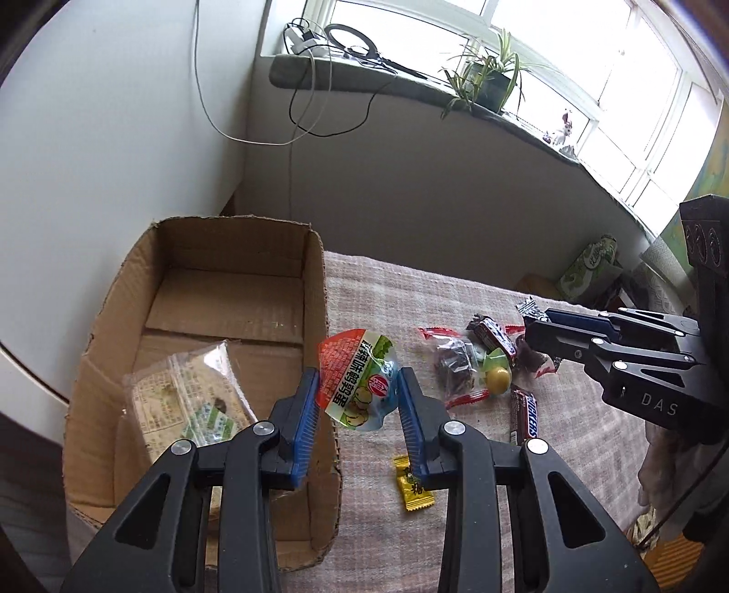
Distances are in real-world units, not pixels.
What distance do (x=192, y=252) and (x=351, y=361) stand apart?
0.725 ft

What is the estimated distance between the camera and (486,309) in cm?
33.2

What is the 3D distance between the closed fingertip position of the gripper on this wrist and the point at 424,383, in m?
0.136

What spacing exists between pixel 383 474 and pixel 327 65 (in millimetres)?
657

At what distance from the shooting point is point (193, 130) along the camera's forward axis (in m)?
0.293

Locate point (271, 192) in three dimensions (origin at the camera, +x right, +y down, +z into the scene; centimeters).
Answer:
(-21.7, -27.4, 63.3)

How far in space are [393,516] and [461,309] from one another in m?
0.237

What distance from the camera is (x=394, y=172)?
1.984 ft

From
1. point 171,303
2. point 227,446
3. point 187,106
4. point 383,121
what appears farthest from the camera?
point 383,121

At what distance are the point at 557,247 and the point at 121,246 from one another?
3.576 ft

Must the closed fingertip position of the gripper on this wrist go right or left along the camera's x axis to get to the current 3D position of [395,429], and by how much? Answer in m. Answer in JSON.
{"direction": "right", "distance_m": 0.030}

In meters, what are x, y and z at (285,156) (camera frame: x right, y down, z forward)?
(-0.169, -0.335, 0.563)

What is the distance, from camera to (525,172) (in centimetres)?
58.5

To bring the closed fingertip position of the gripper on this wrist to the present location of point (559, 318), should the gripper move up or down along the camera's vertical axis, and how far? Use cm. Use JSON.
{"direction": "up", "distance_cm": 2.5}

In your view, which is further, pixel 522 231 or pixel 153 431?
pixel 522 231

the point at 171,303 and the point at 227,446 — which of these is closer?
the point at 227,446

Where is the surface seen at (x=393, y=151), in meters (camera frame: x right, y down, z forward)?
(0.078, -0.341, 0.564)

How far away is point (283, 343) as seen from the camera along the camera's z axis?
0.231 metres

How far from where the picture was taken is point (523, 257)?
2.657ft

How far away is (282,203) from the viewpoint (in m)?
0.655

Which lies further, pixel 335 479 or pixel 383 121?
pixel 383 121

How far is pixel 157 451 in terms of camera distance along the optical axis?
11.7cm

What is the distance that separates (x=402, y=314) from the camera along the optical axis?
29.1 cm

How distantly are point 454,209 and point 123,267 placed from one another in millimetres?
710

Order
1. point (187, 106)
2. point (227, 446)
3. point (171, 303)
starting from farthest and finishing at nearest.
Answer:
point (187, 106) → point (171, 303) → point (227, 446)

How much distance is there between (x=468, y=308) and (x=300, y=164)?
1.621 ft

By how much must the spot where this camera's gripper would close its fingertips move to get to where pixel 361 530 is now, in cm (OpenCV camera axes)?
(0.1, 12.7, 2.1)
